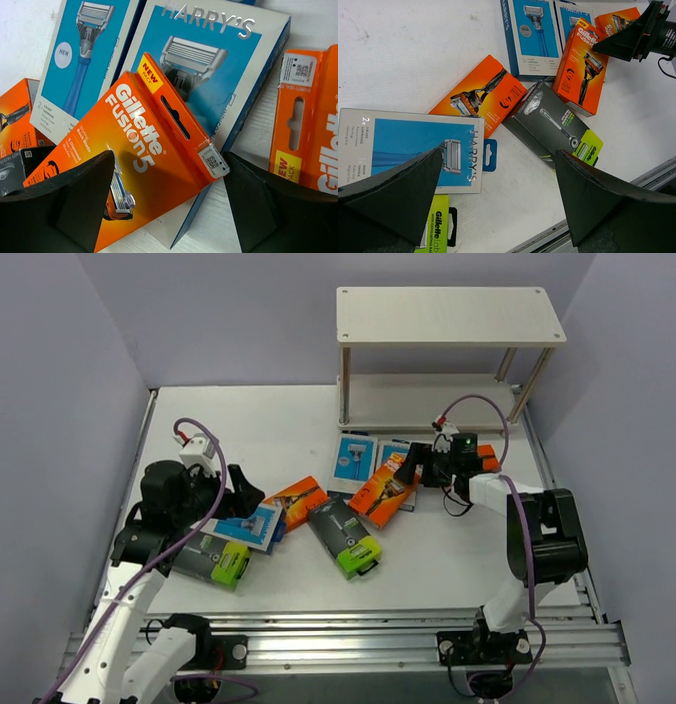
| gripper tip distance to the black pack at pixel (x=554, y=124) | 0.245 m |
